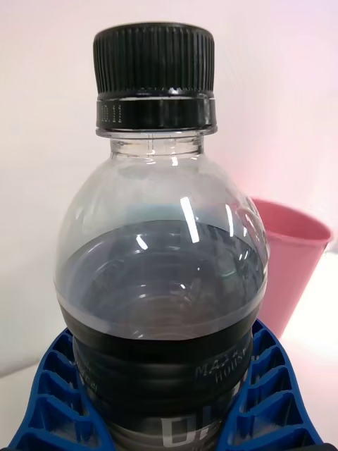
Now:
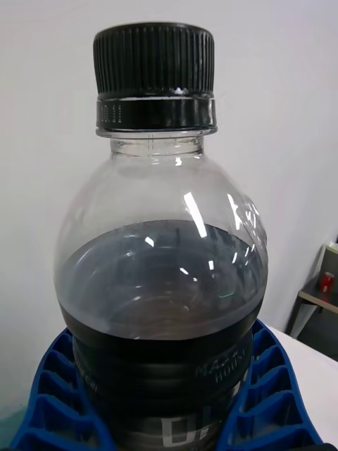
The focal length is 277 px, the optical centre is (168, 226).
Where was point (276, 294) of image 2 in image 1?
out of view
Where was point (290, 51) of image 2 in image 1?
out of view
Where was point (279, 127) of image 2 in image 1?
out of view
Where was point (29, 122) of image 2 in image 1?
out of view
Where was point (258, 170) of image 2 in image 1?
out of view
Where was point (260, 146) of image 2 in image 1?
out of view
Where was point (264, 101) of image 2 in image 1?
out of view
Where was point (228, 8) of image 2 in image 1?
out of view
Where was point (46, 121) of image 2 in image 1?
out of view
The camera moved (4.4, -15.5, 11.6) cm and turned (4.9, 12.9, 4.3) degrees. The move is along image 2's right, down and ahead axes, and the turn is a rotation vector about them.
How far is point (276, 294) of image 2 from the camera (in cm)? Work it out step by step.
In image 1: out of view, so can't triangulate
Depth ≈ 89.5 cm
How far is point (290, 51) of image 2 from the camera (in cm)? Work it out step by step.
In image 1: out of view, so can't triangulate
Depth ≈ 46.4 cm
